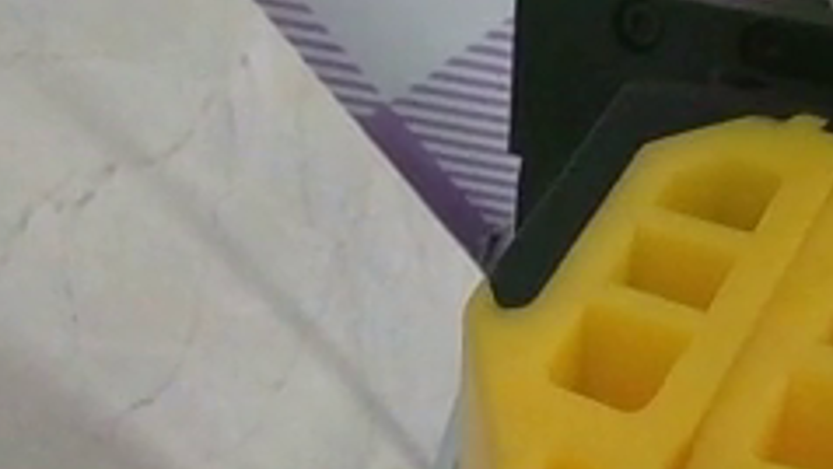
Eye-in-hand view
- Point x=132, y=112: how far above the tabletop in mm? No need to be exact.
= 0
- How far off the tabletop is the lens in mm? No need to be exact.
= 304
